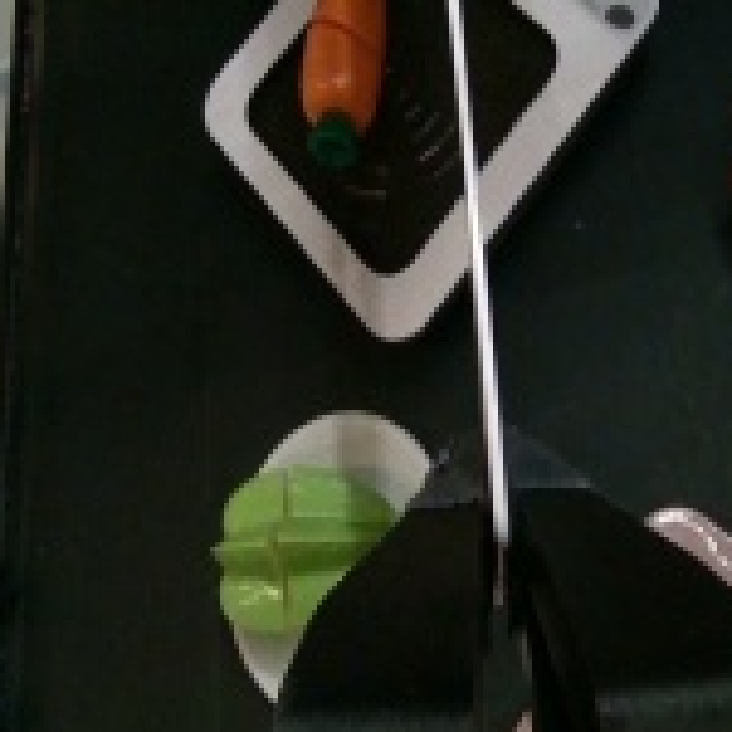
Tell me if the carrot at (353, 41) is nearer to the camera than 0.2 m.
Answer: no
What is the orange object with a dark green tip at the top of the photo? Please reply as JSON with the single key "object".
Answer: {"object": "carrot"}
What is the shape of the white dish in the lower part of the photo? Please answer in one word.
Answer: Oval
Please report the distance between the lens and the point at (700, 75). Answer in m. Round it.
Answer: 0.38 m
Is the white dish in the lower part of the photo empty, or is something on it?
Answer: The white dish has a green object on it.
